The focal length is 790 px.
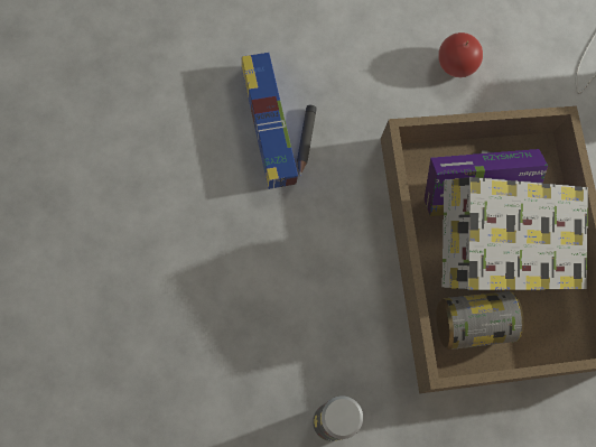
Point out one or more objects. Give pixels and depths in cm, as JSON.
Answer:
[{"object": "marker", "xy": [306, 137], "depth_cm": 121.8}, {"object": "can", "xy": [337, 419], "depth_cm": 98.6}]

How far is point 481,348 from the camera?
1156 millimetres

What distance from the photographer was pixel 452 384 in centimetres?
106.6

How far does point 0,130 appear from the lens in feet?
3.96

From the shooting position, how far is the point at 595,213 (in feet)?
3.78

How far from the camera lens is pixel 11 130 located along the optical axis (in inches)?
47.52

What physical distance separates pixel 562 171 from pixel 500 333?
1.017 ft

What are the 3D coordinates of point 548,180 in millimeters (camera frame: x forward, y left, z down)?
(1240, -401, -68)

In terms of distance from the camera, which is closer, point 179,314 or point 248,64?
point 179,314

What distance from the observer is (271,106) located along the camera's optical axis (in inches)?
47.34

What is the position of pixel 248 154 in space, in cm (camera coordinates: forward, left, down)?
(122.2, 7.6, -10.7)

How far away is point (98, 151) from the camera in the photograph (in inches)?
47.50

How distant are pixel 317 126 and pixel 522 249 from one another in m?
0.38

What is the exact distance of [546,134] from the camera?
126.3cm

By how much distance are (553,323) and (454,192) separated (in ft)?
0.91

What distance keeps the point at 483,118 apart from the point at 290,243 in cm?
34.9
